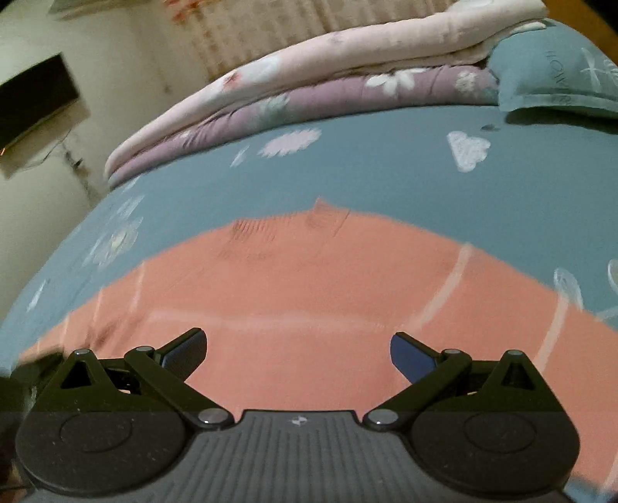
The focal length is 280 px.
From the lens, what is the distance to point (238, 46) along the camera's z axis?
182.9 centimetres

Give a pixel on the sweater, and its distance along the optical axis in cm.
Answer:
(309, 293), 26.5 cm

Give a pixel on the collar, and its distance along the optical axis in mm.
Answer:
(286, 228), 356 mm

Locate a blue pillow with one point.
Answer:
(556,73)

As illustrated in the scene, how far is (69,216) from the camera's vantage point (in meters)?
1.402

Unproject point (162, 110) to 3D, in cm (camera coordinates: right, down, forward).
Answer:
(-119.8, -135.6, 203.5)

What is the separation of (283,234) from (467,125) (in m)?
0.406

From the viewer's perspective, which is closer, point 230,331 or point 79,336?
point 230,331

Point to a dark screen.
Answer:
[34,101]

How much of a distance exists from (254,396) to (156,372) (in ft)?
0.507

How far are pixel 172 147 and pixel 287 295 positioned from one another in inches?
35.74

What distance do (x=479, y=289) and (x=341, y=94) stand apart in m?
0.600

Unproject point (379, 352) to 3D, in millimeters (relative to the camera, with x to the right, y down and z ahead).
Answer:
(58, 62, 194)

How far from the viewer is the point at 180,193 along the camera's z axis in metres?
0.634

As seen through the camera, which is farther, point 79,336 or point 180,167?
point 180,167

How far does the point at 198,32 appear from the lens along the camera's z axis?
1768mm

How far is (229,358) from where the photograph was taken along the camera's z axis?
24.6cm

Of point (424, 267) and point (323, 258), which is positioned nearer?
point (424, 267)

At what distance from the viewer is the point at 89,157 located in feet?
4.916

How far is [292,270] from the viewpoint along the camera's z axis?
297 mm

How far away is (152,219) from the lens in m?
0.584
